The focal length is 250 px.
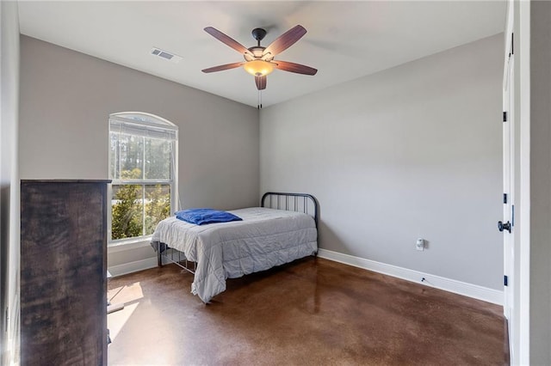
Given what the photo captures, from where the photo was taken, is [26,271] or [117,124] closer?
[26,271]

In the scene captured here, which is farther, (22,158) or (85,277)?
(22,158)

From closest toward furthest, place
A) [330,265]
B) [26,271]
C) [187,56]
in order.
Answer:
[26,271], [187,56], [330,265]

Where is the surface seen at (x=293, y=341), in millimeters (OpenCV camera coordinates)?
(134, 1207, 1894)

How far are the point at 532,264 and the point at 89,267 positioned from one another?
1622 millimetres

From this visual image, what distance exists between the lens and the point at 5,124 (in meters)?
1.32

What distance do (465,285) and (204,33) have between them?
375 cm

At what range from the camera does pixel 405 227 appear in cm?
308

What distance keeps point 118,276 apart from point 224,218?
1519mm

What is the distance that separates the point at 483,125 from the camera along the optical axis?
8.39 ft

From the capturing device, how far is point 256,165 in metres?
4.92

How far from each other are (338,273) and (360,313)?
0.97 m

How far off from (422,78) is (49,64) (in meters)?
4.15

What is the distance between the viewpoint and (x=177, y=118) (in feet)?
12.1

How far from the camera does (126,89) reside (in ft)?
10.5

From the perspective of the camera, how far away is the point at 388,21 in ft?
7.39

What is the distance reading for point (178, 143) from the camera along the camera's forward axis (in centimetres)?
372

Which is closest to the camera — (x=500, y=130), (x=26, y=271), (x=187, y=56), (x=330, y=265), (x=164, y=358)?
(x=26, y=271)

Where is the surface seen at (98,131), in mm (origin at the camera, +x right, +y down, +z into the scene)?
(-2122, -614, 2988)

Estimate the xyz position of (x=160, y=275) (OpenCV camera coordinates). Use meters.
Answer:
(-1.47, 1.18, 3.19)

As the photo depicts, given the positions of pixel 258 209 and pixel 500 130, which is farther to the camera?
pixel 258 209

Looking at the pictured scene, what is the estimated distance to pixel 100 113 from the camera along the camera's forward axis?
3.00m

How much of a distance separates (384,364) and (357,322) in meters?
0.49
